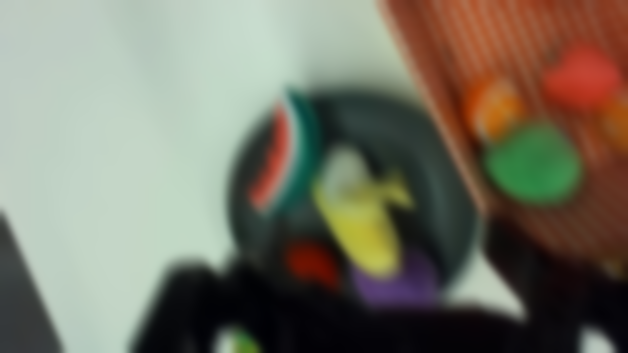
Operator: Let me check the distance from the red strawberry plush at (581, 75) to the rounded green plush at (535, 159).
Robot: 7.5 cm
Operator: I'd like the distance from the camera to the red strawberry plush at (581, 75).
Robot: 27.4 cm
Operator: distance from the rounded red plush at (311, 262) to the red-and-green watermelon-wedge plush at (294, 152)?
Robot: 11.6 cm
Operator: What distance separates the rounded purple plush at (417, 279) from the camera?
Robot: 33.2 cm
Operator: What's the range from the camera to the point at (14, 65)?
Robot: 43.7 cm
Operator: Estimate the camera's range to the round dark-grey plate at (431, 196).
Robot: 36.2 cm
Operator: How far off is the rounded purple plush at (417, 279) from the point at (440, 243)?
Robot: 5.5 cm
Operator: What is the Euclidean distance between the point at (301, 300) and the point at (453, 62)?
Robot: 31.1 cm
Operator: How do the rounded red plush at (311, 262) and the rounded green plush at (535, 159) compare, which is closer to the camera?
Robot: the rounded green plush
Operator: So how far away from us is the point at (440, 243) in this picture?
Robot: 36.7 cm
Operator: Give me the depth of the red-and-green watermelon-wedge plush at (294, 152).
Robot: 31.3 cm
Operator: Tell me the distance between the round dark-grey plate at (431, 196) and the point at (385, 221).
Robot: 7.6 cm
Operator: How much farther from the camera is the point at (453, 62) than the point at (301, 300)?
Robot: 24.6 cm
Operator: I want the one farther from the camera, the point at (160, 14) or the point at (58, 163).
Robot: the point at (58, 163)
